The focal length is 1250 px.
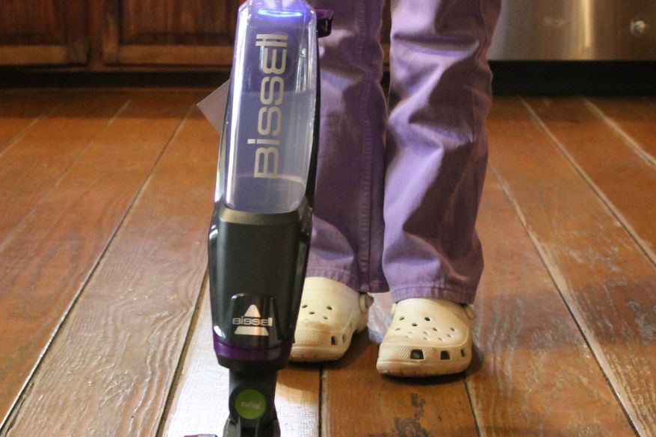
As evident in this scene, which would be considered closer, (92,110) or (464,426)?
(464,426)

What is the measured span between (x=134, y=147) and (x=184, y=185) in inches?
13.6

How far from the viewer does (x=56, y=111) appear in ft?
9.07

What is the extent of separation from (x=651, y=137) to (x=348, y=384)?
145 cm

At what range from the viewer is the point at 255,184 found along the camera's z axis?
30.8 inches

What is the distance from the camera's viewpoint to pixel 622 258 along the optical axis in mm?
1672

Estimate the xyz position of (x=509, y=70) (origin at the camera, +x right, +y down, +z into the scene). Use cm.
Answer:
(44, -36, 304)

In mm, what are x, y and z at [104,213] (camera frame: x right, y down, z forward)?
(-332, -8, 1868)

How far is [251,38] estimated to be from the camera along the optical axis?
785 mm

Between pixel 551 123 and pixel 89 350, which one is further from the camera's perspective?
pixel 551 123

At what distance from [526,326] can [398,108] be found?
297 mm

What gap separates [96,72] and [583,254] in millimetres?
1726

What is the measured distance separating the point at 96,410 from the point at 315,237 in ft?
1.06

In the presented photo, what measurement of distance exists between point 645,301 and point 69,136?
1.35 m

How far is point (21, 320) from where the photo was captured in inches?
54.9

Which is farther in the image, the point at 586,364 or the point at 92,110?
the point at 92,110

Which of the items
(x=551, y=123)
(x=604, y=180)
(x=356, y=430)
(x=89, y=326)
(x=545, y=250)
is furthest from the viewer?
(x=551, y=123)

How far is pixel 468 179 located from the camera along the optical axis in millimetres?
1309

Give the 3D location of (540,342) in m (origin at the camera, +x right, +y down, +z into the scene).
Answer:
(0.23, 0.13, 1.35)

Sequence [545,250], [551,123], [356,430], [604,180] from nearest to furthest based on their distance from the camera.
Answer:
1. [356,430]
2. [545,250]
3. [604,180]
4. [551,123]

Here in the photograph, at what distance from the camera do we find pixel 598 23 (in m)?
2.95

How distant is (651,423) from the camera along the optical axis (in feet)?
3.69

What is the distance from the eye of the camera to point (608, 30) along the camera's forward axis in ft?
9.70
